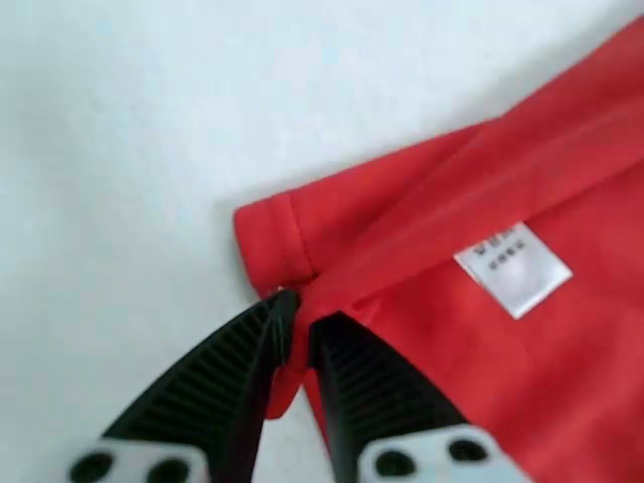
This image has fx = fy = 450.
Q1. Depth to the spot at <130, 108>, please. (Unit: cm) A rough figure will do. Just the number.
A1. 15

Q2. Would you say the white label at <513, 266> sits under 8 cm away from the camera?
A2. no

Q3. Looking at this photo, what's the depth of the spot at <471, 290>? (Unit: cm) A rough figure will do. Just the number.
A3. 15

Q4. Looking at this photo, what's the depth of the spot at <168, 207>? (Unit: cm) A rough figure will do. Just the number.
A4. 15

